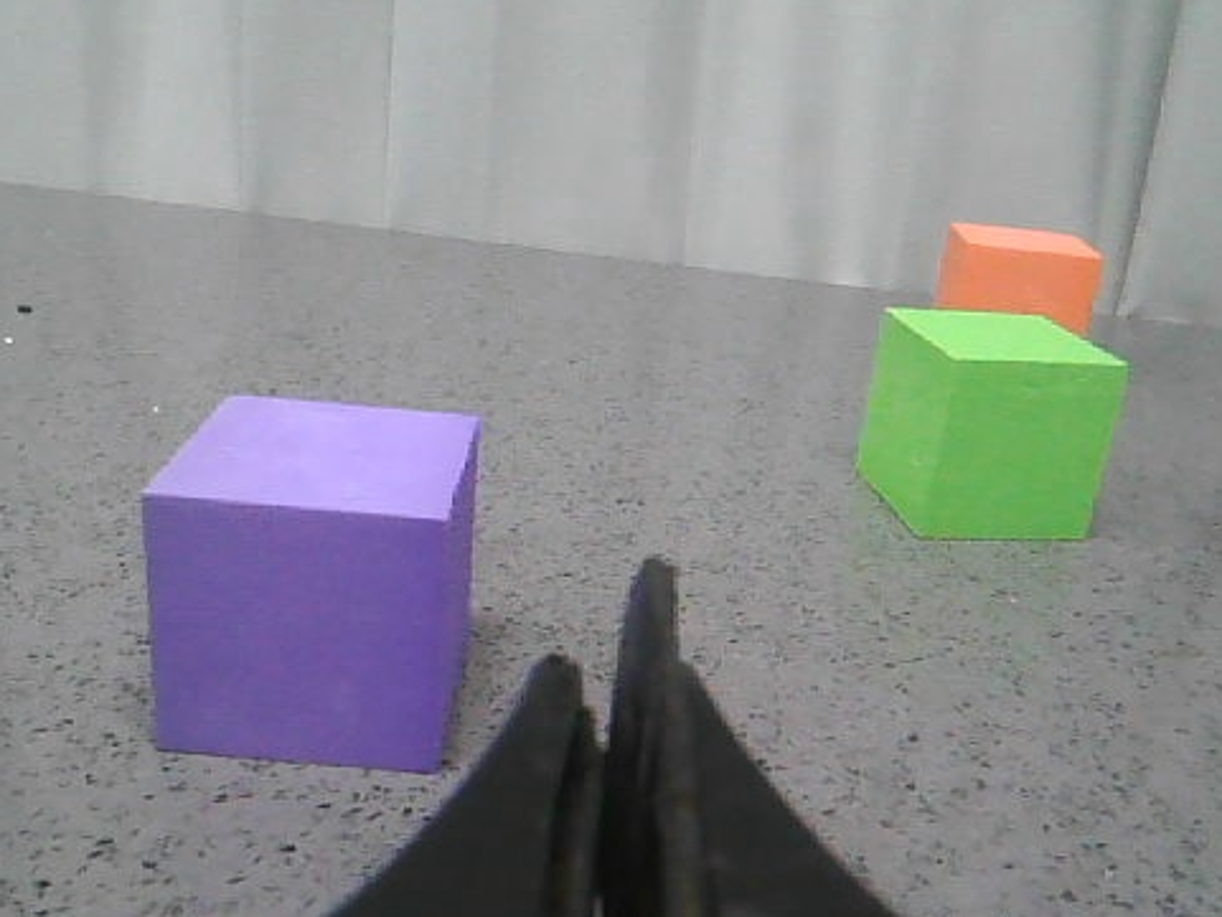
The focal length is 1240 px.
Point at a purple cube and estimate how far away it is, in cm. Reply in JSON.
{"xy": [306, 522], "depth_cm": 24.3}
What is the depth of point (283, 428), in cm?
27.9
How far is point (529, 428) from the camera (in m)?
0.466
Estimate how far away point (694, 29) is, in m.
0.711
